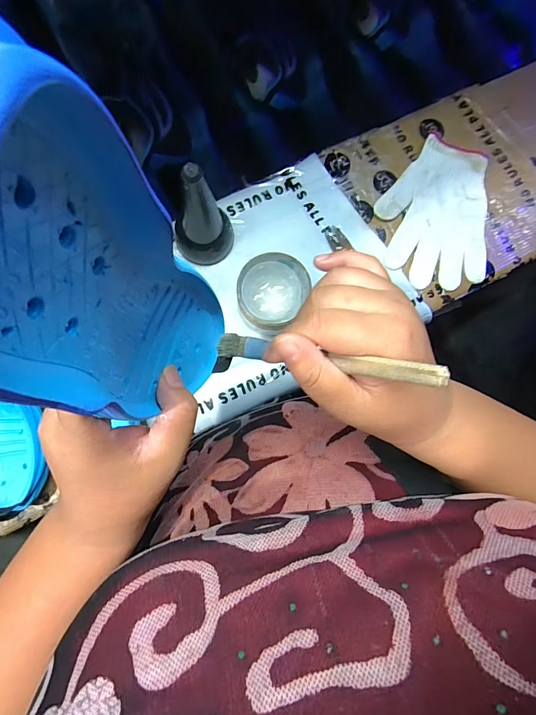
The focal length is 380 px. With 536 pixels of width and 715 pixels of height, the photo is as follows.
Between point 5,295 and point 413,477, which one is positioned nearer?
point 5,295

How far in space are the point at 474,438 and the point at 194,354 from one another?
18.4 centimetres

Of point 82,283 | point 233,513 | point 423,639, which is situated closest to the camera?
point 82,283

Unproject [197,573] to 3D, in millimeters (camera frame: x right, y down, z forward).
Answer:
(-32, 97, 169)

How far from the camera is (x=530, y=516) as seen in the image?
0.194 meters

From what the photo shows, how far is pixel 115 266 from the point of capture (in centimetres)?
13.5

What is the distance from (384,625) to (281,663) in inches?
1.64

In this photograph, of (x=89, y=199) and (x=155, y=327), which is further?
(x=155, y=327)

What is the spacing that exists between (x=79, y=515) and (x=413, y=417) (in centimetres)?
19.6

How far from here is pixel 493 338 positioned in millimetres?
606

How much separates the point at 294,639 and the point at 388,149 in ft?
1.797

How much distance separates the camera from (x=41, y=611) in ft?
0.693

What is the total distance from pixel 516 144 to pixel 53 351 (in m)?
0.636

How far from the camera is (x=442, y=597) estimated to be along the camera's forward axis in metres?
0.152

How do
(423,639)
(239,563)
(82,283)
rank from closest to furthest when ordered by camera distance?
(82,283) → (423,639) → (239,563)

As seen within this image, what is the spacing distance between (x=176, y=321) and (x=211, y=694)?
0.169m

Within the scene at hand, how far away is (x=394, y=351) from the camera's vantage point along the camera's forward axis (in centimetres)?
19.1

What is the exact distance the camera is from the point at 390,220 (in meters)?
0.480

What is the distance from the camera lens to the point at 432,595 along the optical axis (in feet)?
0.500

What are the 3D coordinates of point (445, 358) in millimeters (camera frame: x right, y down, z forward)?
(314, 2, 664)

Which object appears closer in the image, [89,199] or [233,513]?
[89,199]

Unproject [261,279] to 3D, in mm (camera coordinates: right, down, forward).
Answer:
(-8, -92, 445)

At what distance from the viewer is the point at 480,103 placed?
0.515m
